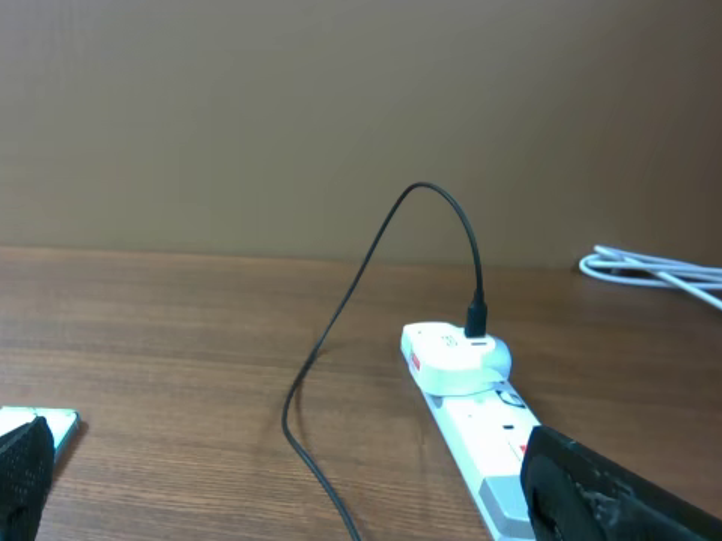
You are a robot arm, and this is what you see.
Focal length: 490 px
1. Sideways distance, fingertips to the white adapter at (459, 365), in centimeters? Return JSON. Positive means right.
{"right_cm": 12.1}
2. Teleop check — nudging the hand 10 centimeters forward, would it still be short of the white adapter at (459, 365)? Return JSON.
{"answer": true}
